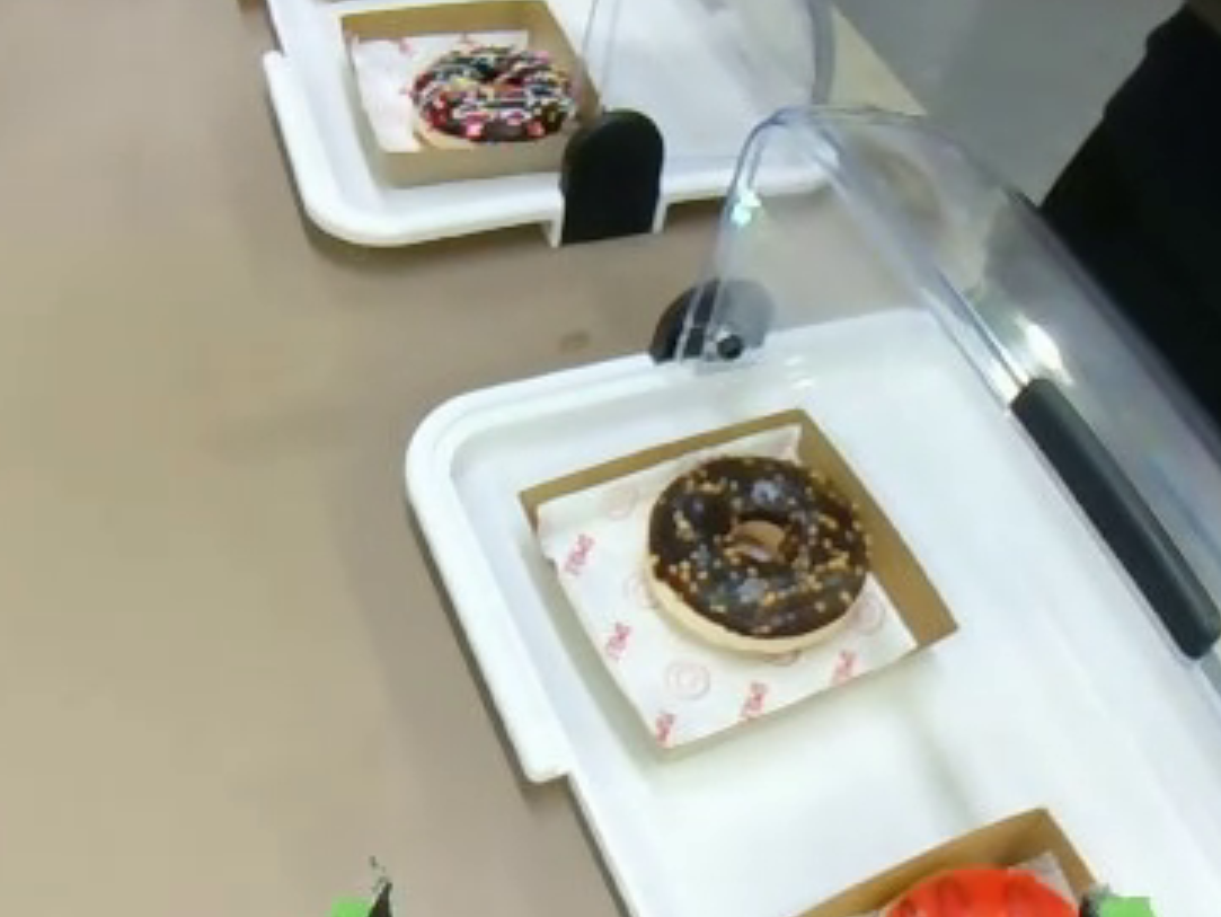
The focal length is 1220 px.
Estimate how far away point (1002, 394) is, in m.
0.354
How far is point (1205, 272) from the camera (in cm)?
70.6
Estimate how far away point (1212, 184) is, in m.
0.669
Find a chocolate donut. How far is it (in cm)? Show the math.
Position in the image: (759, 549)
Edge pixels: (651, 554), (867, 554)
Size in the image = 867 − 651 = 216 px
True size ≈ 9.2 cm
Depth = focal length × true size ÷ size in the image = 1220 × 9.2 ÷ 216 = 52.0 cm
